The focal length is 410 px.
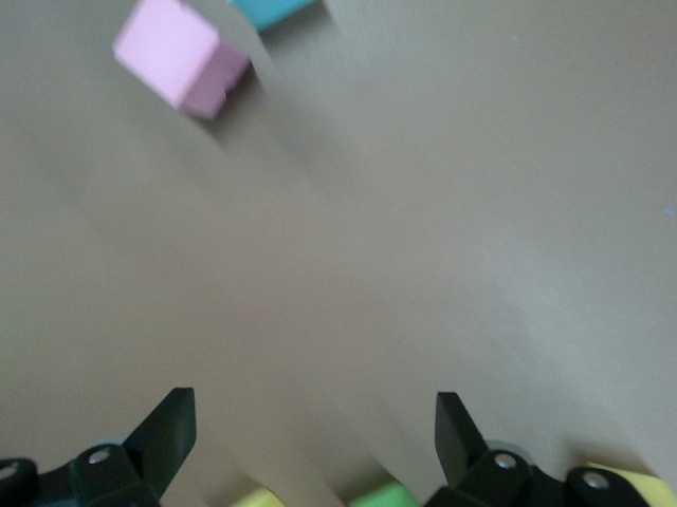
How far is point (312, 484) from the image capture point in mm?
420

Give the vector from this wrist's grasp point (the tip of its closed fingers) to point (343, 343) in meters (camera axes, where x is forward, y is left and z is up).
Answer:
(0.219, -0.012, -0.018)

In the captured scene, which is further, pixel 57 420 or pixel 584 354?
pixel 57 420

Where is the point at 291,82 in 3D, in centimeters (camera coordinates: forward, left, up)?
(34.2, 4.2, 14.7)

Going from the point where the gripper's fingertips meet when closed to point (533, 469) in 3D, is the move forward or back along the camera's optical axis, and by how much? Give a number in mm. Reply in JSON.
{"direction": "back", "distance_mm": 60}

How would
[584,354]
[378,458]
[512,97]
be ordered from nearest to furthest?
1. [512,97]
2. [584,354]
3. [378,458]

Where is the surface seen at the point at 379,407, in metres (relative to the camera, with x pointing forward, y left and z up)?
(0.392, -0.036, -0.143)

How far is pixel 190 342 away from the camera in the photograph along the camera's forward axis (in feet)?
1.33

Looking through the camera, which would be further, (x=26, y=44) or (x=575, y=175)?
(x=26, y=44)

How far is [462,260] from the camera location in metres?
0.35

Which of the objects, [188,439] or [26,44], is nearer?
[188,439]

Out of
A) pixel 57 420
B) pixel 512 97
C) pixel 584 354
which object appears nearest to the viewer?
pixel 512 97

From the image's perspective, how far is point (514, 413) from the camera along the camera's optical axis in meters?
0.38

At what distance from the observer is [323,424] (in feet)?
1.33

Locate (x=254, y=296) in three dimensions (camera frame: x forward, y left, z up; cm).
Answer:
(38.6, 8.2, -3.6)

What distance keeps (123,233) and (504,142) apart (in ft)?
1.16

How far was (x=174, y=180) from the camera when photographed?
0.37 meters

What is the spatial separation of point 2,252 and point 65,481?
1.382 feet

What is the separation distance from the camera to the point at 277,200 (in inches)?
14.35

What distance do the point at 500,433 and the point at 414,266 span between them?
180 millimetres

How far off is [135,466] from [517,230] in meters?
0.32

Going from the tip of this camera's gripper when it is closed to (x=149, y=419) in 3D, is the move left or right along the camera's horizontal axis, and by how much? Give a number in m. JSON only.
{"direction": "left", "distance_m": 0.048}

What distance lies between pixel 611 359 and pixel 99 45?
52.6 centimetres

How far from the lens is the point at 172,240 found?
1.264 ft

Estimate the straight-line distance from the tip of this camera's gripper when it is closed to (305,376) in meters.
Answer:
0.24

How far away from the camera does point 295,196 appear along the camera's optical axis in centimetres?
36.1

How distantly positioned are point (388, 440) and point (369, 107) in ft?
1.02
